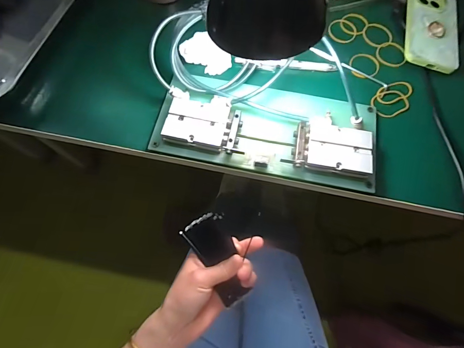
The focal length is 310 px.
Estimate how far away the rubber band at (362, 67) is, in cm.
44.9
